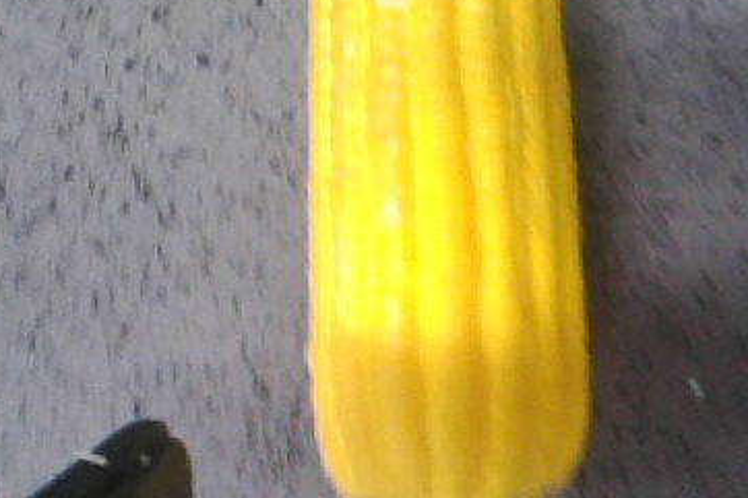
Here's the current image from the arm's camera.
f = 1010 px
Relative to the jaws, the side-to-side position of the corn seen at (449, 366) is 13 mm left.
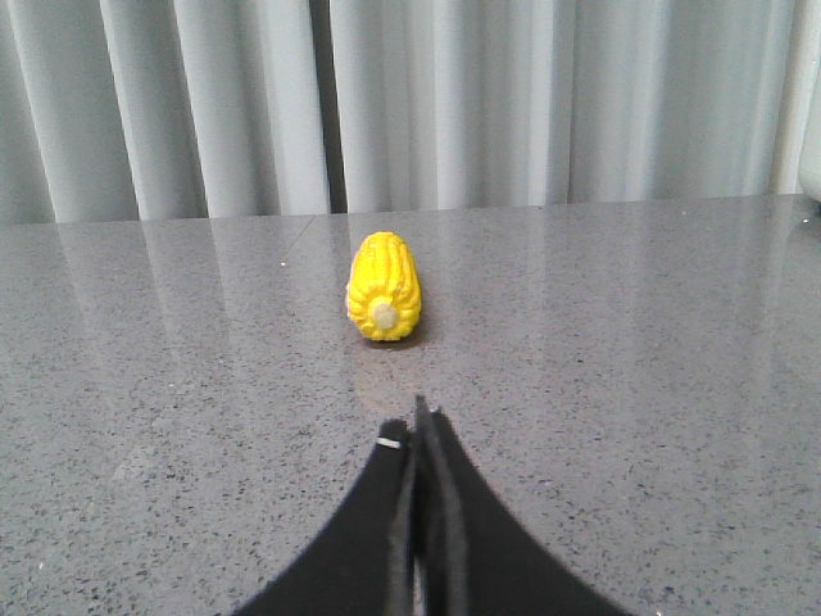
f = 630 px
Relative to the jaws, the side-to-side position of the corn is 20 mm left.
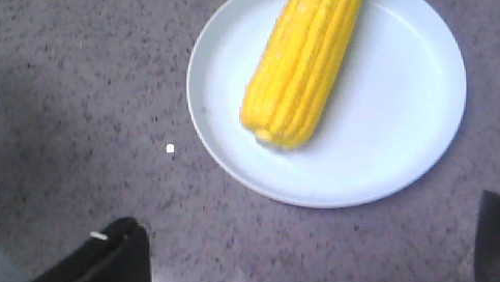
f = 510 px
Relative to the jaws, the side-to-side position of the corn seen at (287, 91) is 16 mm left.
